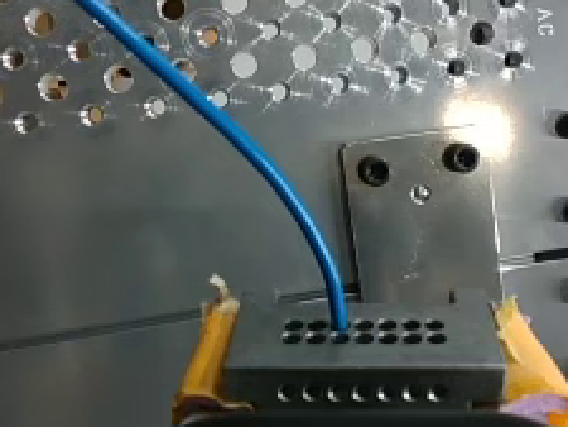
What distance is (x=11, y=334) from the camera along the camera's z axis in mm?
257

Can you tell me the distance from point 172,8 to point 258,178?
0.060 metres

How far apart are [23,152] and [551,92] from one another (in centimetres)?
17.5

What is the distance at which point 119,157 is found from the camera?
0.251 meters

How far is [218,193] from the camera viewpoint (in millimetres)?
254

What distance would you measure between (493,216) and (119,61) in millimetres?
133

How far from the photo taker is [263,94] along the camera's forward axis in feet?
0.822

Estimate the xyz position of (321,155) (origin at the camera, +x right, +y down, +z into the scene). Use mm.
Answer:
(13, -19, 254)

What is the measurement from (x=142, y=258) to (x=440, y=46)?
12.1 centimetres

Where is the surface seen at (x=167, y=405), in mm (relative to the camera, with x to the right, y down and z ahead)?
(-39, 65, 263)

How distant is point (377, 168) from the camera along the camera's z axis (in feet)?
0.831

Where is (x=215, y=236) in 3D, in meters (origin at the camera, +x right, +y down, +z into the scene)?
(-0.023, 0.008, 0.256)

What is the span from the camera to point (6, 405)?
0.260 meters

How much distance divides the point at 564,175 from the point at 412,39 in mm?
72

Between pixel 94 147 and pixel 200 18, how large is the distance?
0.053 metres

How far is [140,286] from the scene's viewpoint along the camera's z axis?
0.844 ft

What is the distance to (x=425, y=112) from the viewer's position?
0.254 metres

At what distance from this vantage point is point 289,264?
25.9 cm
